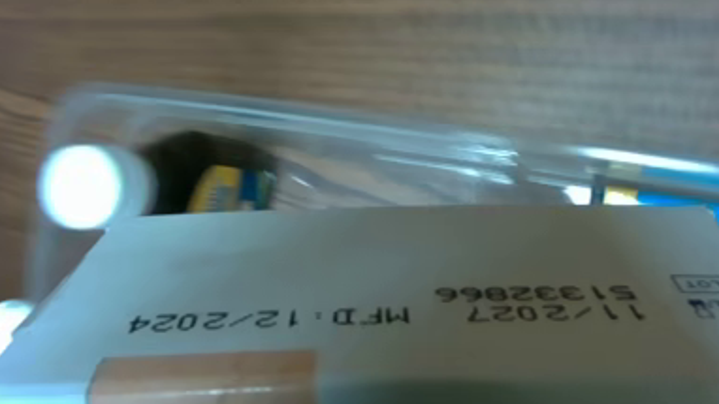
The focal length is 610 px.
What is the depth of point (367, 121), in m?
0.30
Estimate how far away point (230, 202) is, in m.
0.27
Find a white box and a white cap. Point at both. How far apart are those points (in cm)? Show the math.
White box: pixel (394, 382), depth ≈ 5.4 cm
White cap: pixel (93, 175), depth ≈ 20.8 cm
Gap across the image ≈ 10.7 cm
Depth gap = 20.8 − 5.4 = 15.4 cm
Total distance = √(gap across the image² + depth gap²) = √(10.7² + 15.4²) = 18.8 cm
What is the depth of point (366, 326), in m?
0.06
